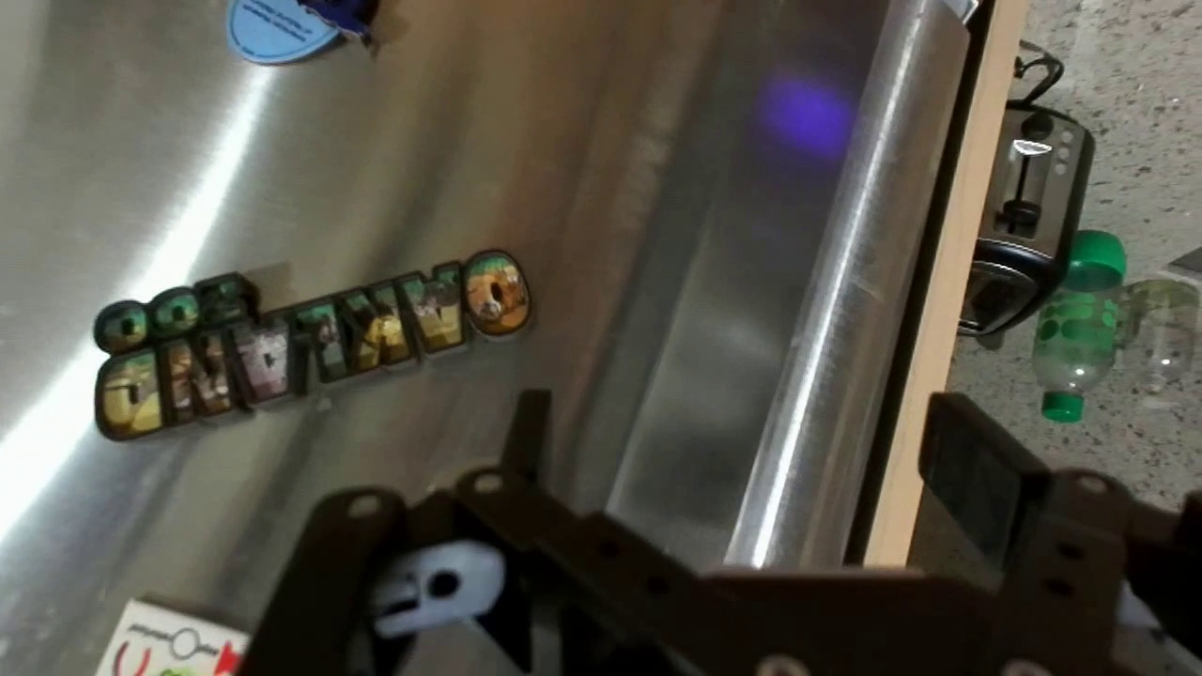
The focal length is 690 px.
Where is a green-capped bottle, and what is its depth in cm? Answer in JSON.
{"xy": [1078, 317], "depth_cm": 91.2}
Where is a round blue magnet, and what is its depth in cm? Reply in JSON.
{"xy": [277, 34], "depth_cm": 28.0}
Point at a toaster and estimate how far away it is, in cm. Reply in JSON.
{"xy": [1045, 144], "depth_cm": 77.7}
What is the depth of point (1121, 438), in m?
1.03
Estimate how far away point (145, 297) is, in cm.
25.1
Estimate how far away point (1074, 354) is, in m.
0.90
